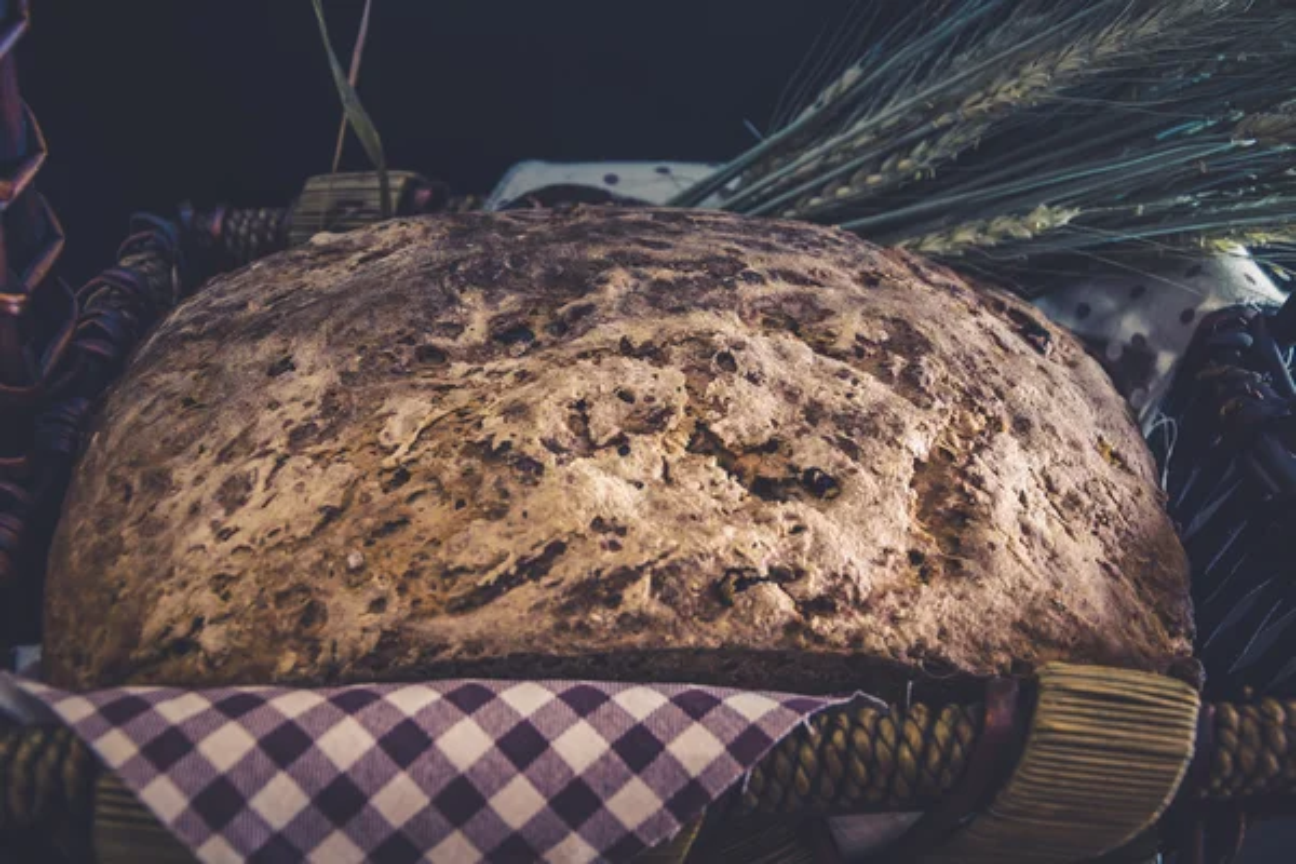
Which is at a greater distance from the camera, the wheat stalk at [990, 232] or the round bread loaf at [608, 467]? The wheat stalk
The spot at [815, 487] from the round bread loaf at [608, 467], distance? 4.7 cm
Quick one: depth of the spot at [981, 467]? 32.0 cm
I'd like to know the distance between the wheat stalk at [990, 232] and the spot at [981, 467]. 10.7 cm
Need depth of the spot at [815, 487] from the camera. 30.5 cm
